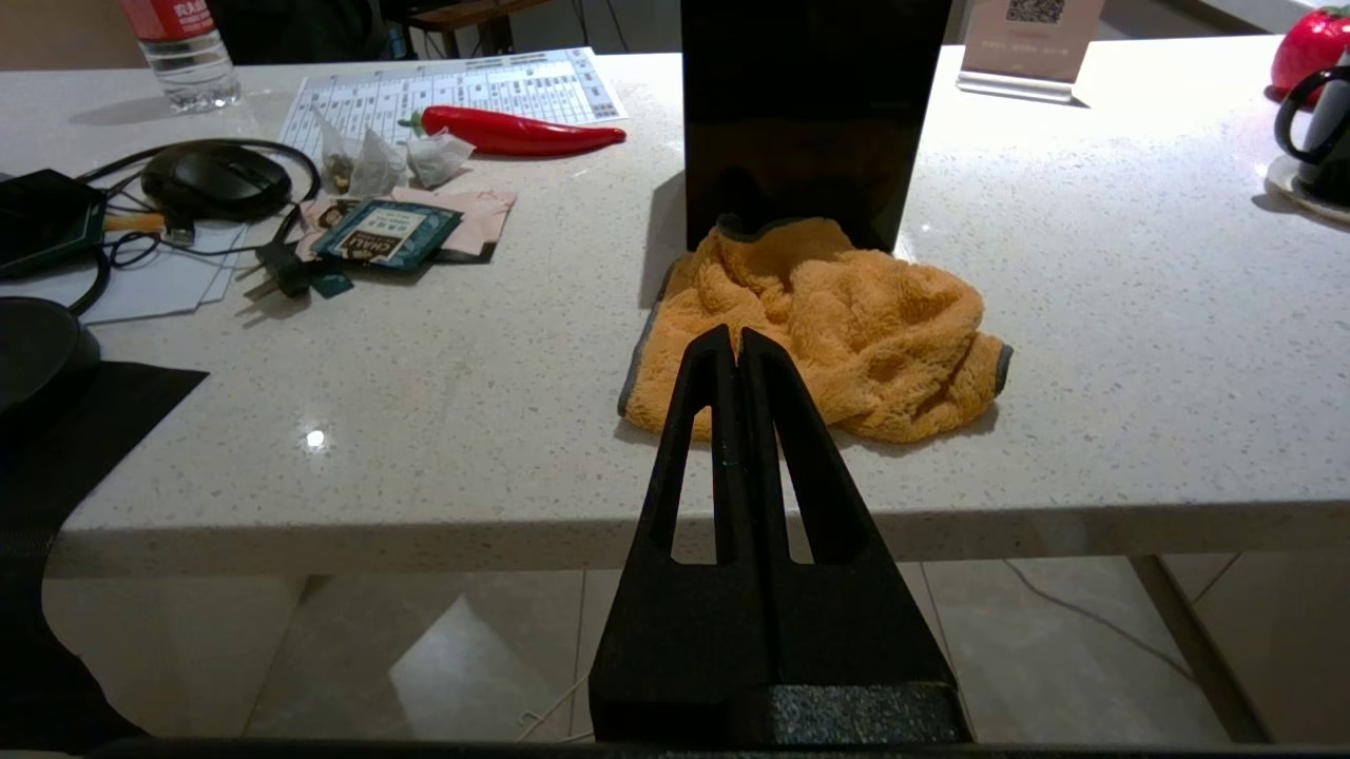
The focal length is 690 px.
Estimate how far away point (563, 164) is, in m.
0.55
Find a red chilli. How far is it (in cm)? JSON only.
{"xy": [517, 131], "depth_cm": 55.1}
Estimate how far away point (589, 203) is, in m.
0.50
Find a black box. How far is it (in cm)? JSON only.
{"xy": [812, 105], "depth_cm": 37.5}
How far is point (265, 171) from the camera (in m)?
0.50
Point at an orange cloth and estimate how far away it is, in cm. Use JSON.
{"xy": [833, 337], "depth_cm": 35.2}
